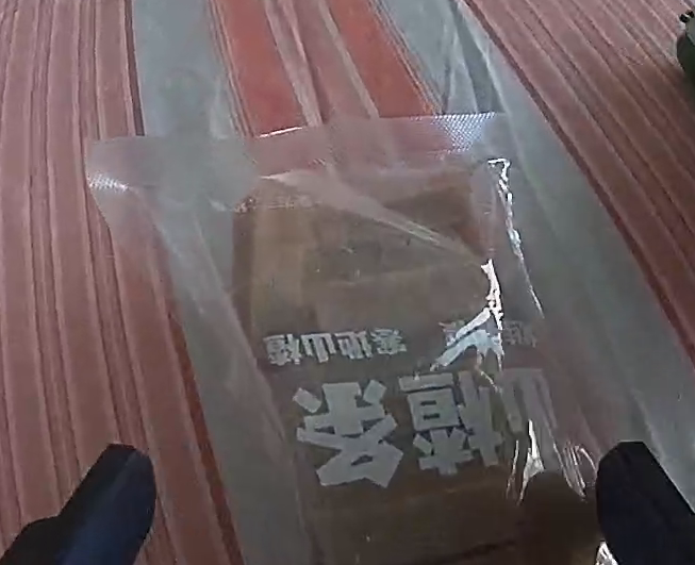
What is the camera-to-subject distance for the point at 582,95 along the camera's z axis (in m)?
0.17

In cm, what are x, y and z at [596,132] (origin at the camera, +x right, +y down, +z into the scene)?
(6.8, -4.1, 16.6)

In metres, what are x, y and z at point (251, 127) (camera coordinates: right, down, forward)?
(-0.026, -0.042, 0.172)

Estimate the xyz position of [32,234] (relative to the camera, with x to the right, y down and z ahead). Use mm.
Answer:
(-84, -12, 159)

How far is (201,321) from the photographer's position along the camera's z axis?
14.5 cm

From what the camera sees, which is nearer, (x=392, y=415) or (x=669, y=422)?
(x=392, y=415)

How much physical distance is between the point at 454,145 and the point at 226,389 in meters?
0.08

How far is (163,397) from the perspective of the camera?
136 mm

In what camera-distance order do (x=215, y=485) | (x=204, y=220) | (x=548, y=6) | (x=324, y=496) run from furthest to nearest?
1. (x=548, y=6)
2. (x=204, y=220)
3. (x=215, y=485)
4. (x=324, y=496)

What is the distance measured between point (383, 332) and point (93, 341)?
0.236 ft

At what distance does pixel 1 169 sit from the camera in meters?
0.17

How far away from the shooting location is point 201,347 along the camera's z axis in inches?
5.59

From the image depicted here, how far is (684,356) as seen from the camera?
0.440 feet

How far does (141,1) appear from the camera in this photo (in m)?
0.20

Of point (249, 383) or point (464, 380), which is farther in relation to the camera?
point (249, 383)

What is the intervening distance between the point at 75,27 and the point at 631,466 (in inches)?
8.36

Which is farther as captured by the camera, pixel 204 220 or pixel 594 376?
pixel 204 220

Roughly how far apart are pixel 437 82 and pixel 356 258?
7.7cm

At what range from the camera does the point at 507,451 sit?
4.12 inches

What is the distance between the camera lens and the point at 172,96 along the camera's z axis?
180 millimetres

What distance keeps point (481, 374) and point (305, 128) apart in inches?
3.51

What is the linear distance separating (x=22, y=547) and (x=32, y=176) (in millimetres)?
122

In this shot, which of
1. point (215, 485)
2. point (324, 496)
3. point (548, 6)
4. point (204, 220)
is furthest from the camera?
point (548, 6)
